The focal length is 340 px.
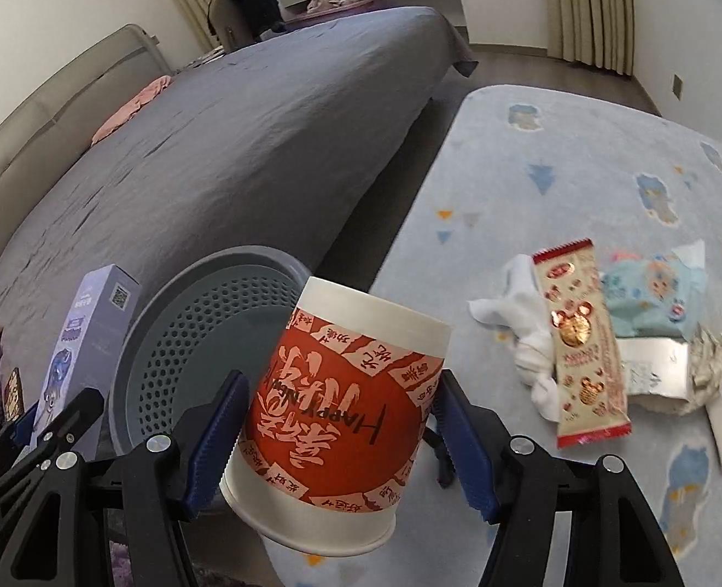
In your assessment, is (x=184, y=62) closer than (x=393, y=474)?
No

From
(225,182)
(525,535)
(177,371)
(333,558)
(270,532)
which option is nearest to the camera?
(525,535)

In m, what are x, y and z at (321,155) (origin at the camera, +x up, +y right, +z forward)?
(0.268, -0.073, 0.613)

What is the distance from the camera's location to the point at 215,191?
1.511 feet

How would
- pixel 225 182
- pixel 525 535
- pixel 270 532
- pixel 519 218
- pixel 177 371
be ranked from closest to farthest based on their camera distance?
pixel 525 535 < pixel 270 532 < pixel 519 218 < pixel 177 371 < pixel 225 182

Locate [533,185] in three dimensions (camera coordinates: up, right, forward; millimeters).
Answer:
(112, 181, 306)

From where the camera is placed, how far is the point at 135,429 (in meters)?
0.278

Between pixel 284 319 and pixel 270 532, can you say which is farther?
pixel 284 319

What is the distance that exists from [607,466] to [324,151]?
0.655 m

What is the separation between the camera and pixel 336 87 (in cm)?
61.4

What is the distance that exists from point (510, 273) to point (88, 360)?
30.2 centimetres

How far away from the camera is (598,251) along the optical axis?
24.5cm

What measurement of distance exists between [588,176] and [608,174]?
32 millimetres

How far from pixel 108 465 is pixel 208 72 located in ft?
5.803

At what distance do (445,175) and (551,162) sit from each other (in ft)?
0.425

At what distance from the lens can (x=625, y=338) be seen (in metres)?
0.164

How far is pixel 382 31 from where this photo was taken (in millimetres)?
770

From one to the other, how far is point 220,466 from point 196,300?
1.120 ft

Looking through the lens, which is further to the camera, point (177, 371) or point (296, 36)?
point (296, 36)

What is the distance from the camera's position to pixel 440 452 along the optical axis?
0.194m

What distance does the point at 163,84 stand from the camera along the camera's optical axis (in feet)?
5.241

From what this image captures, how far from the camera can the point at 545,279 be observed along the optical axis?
20.8 centimetres

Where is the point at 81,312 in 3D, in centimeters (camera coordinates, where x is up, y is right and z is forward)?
(-1.1, -18.1, 16.2)
